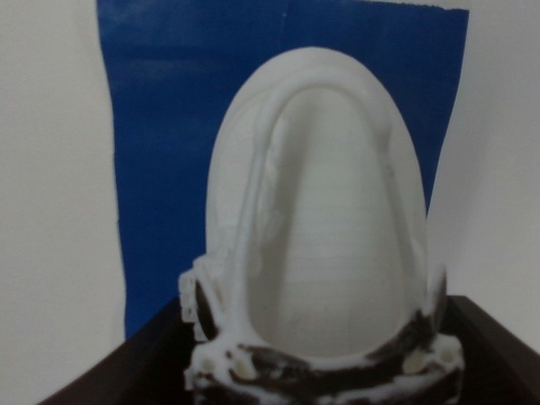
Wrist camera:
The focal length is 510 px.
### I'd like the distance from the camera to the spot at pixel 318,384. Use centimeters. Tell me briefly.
Roughly 8.3 centimeters.

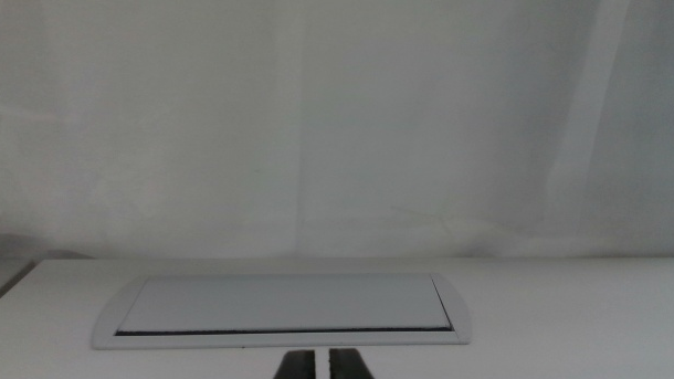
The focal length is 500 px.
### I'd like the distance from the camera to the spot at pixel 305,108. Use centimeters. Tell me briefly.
Roughly 52.9 centimeters.

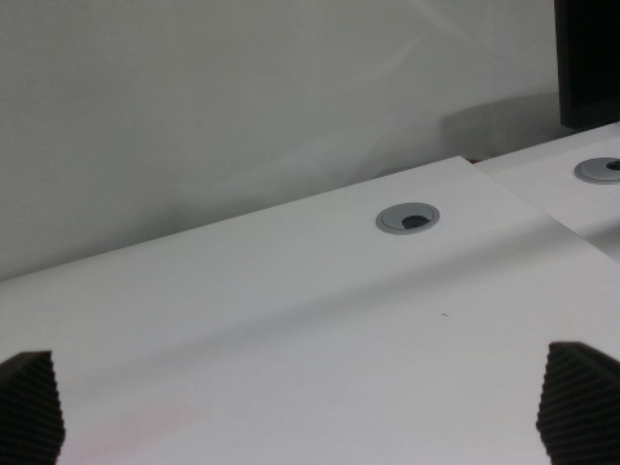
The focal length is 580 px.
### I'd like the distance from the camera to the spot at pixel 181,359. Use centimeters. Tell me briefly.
Roughly 40.8 centimeters.

